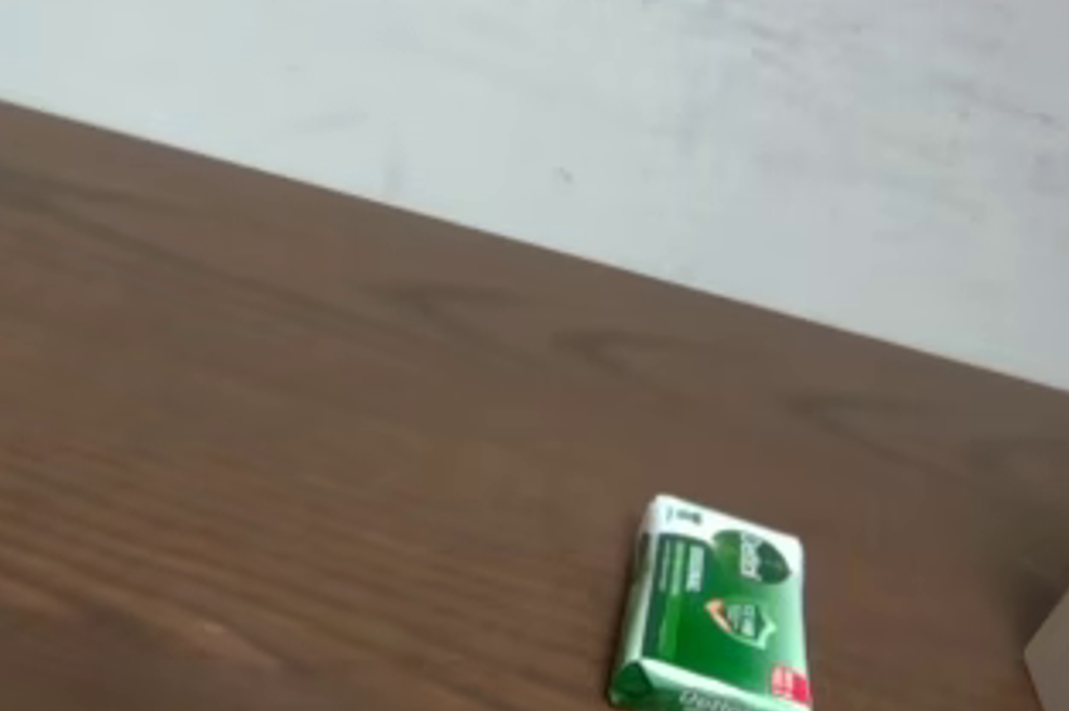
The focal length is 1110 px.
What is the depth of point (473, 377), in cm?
48.8
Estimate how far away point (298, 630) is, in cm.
33.8
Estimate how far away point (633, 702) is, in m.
0.34
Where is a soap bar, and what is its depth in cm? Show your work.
Location: (708, 668)
Edge pixels: (630, 601), (805, 651)
Size in pixels = sqrt((805 - 630)^2 + (651 - 601)^2) = 182 px
Real size ≈ 5.5 cm
Depth = focal length * real size / size in pixels = 1110 * 5.5 / 182 = 33.5 cm
